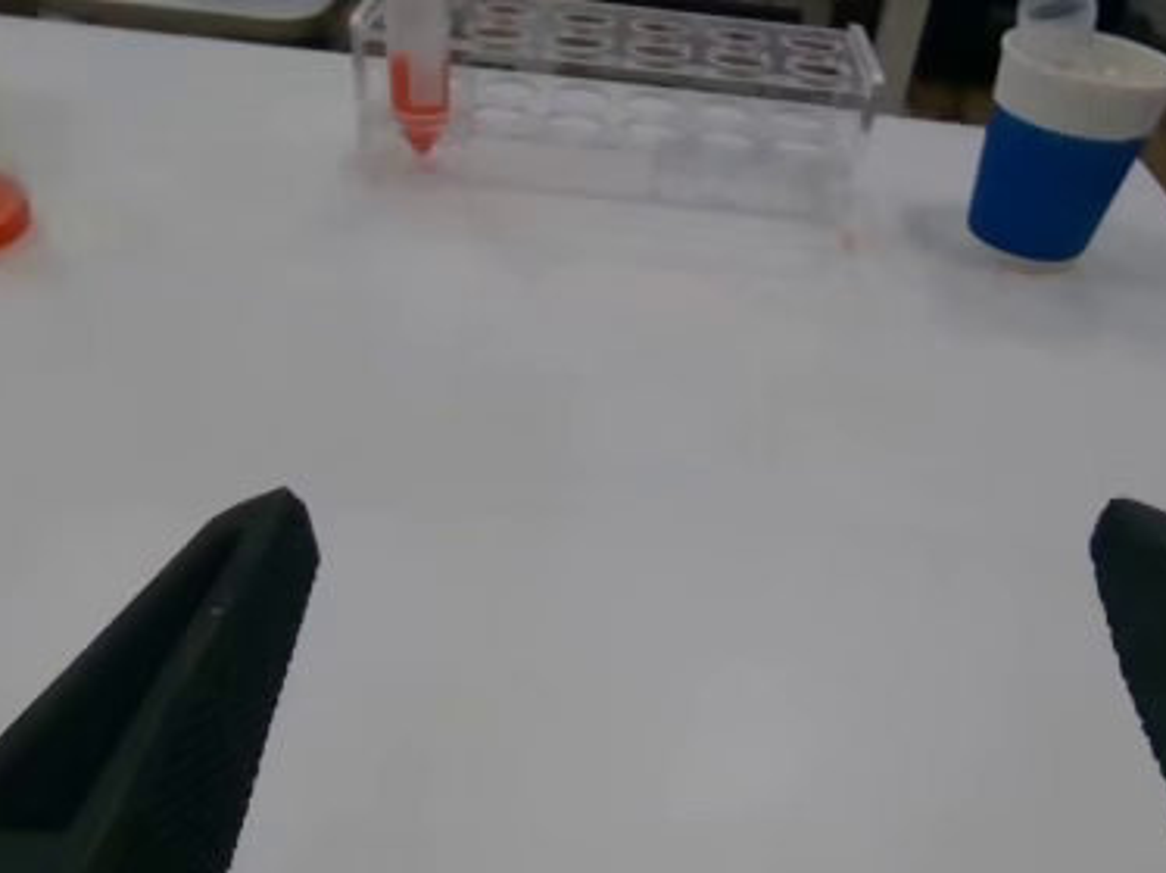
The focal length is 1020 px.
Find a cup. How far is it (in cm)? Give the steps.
Pixel: (1077, 110)
Opposite edges: (986, 131), (1132, 161)
Size in pixels = √((1132 - 986)² + (161 - 131)²) = 149 px
True size ≈ 6.7 cm
Depth = focal length · true size / size in pixels = 1020 · 6.7 / 149 = 45.9 cm
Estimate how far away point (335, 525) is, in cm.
32.3
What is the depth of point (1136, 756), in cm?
28.5
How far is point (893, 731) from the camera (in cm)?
28.5
